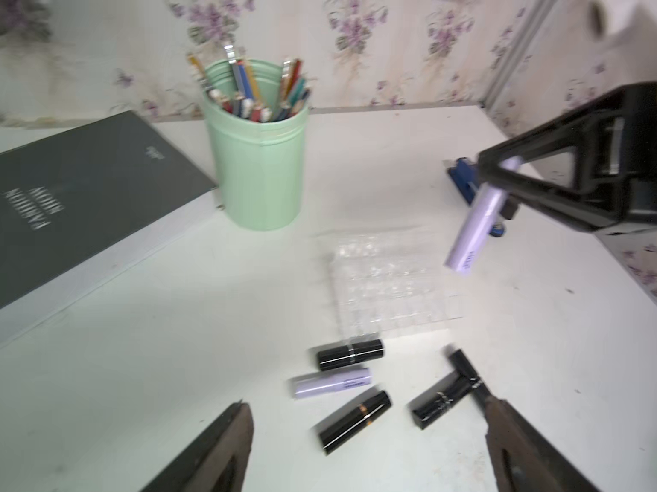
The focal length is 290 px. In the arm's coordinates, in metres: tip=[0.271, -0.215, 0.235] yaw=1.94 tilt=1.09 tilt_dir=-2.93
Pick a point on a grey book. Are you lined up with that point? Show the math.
Grey book: at (78, 201)
Where the gripper would land if it went straight down: (302, 444)
Error right in the image ≈ -0.260 m
Error up in the image ≈ 0.200 m
Image right, in the arm's axes = (cos(yaw), sin(yaw)) = (cos(1.94), sin(1.94)) = (-0.361, 0.933)
Image up, in the arm's axes = (-sin(yaw), cos(yaw)) = (-0.933, -0.361)
Move = error right × image right + error up × image up = -0.260 × (-0.361, 0.933) + 0.200 × (-0.933, -0.361) = (-0.093, -0.315) m
New position = tip + move = (0.271, -0.215) + (-0.093, -0.315) = (0.178, -0.530) m
Length of the move = √((-0.093)² + (-0.315)²) = 0.328 m
Lined up (within 0.02 m)? 0.328 ≥ 0.02, so no
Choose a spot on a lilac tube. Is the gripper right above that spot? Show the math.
Lilac tube: at (348, 379)
Where the gripper would land if it went straight down: (302, 444)
Error right in the image ≈ 0.041 m
Error up in the image ≈ 0.055 m
Image right, in the arm's axes = (cos(yaw), sin(yaw)) = (cos(1.94), sin(1.94)) = (-0.361, 0.933)
Image up, in the arm's axes = (-sin(yaw), cos(yaw)) = (-0.933, -0.361)
Move = error right × image right + error up × image up = 0.041 × (-0.361, 0.933) + 0.055 × (-0.933, -0.361) = (-0.066, 0.018) m
New position = tip + move = (0.271, -0.215) + (-0.066, 0.018) = (0.205, -0.197) m
Length of the move = √((-0.066)² + 0.018²) = 0.068 m
Lined up (within 0.02 m)? 0.068 ≥ 0.02, so no
